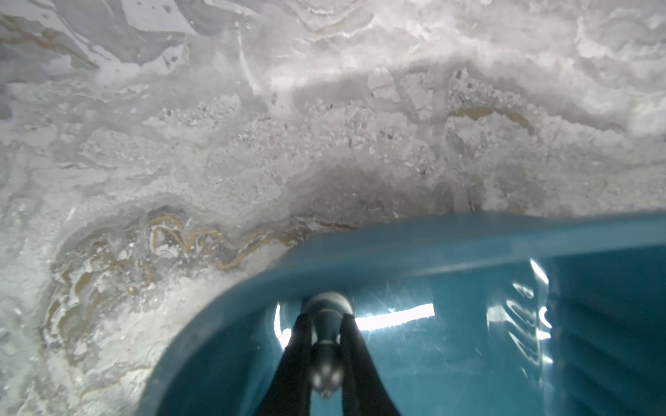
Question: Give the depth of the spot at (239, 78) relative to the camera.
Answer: 10.6 cm from the camera.

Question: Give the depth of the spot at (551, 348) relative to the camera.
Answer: 11.0 cm from the camera.

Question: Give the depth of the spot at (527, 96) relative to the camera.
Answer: 10.2 cm from the camera.

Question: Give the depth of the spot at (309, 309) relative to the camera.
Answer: 9.1 cm from the camera.

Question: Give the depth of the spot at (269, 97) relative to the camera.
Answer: 10.6 cm from the camera.

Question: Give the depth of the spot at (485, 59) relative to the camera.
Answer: 10.1 cm from the camera.

